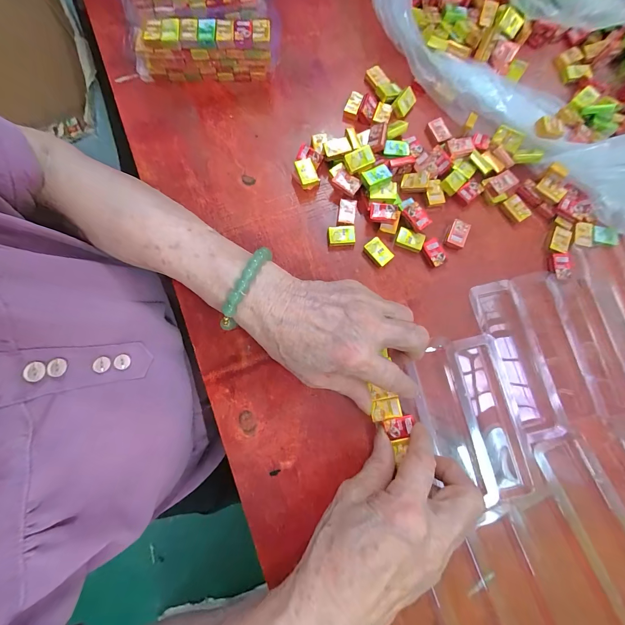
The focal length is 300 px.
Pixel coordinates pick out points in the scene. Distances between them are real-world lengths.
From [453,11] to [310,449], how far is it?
46.7 centimetres

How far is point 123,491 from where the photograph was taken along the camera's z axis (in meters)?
0.22

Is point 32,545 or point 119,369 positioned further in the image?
point 119,369

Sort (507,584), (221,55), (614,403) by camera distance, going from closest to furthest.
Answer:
(507,584) → (614,403) → (221,55)

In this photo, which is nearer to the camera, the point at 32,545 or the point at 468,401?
the point at 32,545

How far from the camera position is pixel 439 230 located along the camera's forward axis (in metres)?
0.29

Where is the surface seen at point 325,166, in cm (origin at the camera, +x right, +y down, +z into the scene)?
(1.3, -14.5, 29.5)

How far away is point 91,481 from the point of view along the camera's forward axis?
0.20 metres

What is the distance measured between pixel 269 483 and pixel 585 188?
39.1cm

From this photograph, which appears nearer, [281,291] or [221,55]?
[281,291]

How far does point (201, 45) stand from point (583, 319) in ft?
1.45

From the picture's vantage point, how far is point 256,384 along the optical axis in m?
0.26

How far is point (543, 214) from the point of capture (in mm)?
294

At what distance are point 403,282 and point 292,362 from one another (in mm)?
136

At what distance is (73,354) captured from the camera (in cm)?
21.3

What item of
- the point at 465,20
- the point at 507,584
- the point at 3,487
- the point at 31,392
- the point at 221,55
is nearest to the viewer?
the point at 3,487

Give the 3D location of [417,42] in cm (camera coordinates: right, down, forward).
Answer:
(10.8, -28.0, 30.7)

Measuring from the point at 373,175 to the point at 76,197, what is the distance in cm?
23.5

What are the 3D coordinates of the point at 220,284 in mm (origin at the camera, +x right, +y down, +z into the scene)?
(-63, -19, 205)

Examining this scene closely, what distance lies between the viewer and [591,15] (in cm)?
30.7

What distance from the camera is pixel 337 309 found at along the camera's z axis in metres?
0.21

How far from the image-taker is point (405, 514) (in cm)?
17.3

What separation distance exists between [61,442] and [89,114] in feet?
1.32
